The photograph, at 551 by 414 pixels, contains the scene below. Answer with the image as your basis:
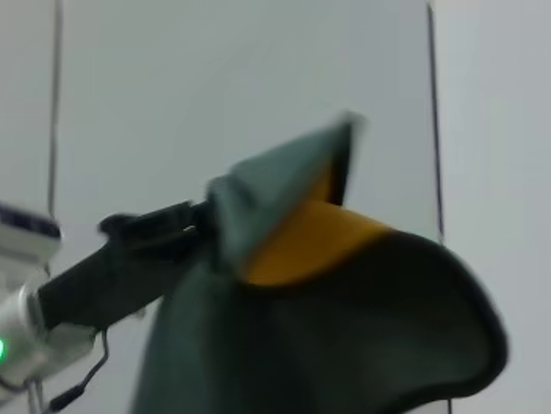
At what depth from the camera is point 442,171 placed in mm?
1010

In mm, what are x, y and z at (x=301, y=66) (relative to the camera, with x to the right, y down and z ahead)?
(27, -146, 1007)

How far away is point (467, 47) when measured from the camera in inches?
39.43

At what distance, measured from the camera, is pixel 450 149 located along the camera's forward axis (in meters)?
1.003

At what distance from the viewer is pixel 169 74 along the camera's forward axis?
3.154 feet

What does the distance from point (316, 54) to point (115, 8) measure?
21.4 cm

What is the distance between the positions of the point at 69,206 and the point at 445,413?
0.414 meters

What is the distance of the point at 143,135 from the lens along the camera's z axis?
0.932 meters

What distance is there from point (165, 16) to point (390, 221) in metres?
0.310

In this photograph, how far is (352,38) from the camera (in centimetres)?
103.6

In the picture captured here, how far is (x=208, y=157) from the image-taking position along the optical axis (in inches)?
37.17

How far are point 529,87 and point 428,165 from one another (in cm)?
15.7

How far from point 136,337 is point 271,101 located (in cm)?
28.8

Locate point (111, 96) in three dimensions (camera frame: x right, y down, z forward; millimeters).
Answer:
(-160, -108, 937)

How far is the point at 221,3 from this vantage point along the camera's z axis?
1.002 metres

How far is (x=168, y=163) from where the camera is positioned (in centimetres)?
93.0

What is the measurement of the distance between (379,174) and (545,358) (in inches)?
10.67

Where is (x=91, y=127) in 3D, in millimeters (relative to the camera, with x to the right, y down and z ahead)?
(-177, -76, 920)
